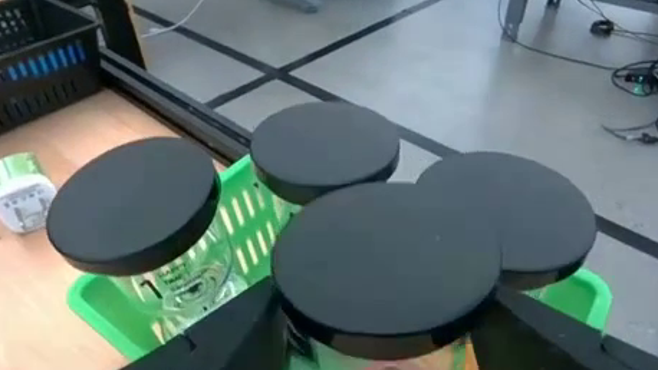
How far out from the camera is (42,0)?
1.279 ft

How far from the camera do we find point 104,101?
0.365m

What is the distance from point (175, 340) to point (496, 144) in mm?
1757

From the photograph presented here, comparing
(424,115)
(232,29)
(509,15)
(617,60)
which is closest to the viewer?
(424,115)

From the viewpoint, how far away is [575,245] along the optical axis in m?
0.108

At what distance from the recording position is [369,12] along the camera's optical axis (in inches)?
106.18

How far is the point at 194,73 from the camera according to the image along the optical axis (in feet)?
7.191

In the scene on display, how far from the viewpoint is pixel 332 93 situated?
2.008 metres

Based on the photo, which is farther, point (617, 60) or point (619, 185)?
point (617, 60)

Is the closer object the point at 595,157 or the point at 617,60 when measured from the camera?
the point at 595,157

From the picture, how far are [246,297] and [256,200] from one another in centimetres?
12.7

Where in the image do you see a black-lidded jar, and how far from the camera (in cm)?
(388, 264), 8.4 cm

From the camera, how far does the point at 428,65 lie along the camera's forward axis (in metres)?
2.194

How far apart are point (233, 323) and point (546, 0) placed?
3.161 m

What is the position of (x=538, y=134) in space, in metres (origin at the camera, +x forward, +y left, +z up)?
(1.740, -0.777, 0.189)

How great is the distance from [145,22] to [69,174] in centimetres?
269.1

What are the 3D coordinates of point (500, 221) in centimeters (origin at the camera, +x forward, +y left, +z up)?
(11.5, -4.3, -0.9)

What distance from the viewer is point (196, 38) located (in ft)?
8.193
